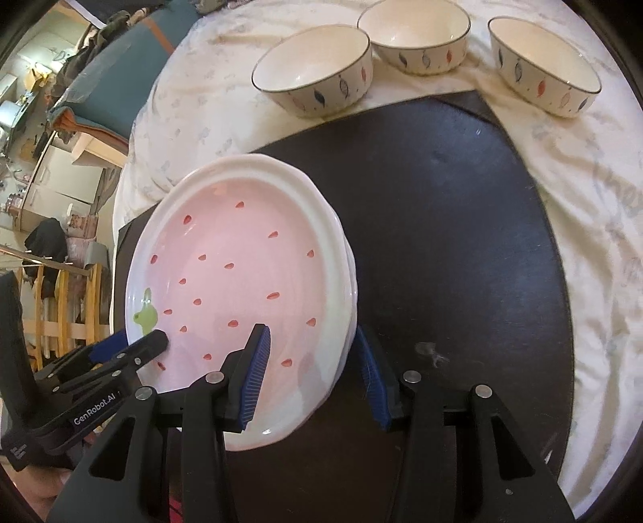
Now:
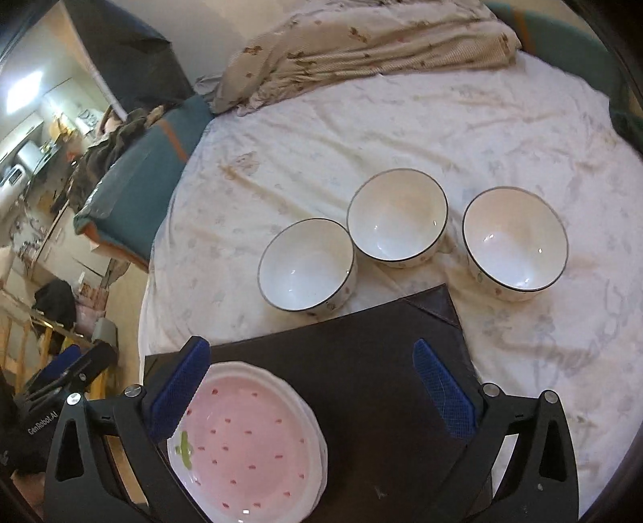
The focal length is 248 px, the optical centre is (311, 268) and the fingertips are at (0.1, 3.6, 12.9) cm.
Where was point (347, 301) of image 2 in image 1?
[361, 100]
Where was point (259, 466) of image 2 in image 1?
[243, 319]
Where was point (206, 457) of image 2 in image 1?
[173, 324]
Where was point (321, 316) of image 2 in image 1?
[329, 113]
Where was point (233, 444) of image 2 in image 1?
[207, 293]
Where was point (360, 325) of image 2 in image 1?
[380, 121]
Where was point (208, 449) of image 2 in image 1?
[176, 311]
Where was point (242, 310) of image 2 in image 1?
[230, 135]
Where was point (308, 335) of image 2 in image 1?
[313, 136]
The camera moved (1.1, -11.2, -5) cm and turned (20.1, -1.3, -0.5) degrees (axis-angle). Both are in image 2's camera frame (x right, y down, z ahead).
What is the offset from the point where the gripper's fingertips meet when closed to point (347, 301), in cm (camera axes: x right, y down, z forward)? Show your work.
Same point in image 1: (361, 100)
Lens distortion: too large to triangulate
Depth ≈ 26.5 cm
Right of the camera = (x − centre x) × depth ÷ focal length = (347 − 311) × 26.5 ÷ 248 = 3.8 cm
Down from the camera = (y − centre y) × depth ÷ focal length = (301 − 268) × 26.5 ÷ 248 = 3.5 cm
From the fingertips = (right, down, depth) − fingertips = (3.8, 3.5, 26.5) − (0.1, 3.6, 12.9) = (3.7, -0.1, 13.6) cm
If I closed now, would that point be between the fingertips? no
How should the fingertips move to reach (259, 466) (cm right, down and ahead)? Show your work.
Same point in image 1: (243, 319)
Lens distortion: too large to triangulate
Depth ≈ 18.6 cm
Right of the camera ≈ -5.2 cm
Down from the camera ≈ 19.8 cm
From the fingertips = (right, down, depth) − fingertips = (-5.2, 19.8, 18.6) − (0.1, 3.6, 12.9) = (-5.3, 16.2, 5.7) cm
If I closed now, would that point be between the fingertips? no
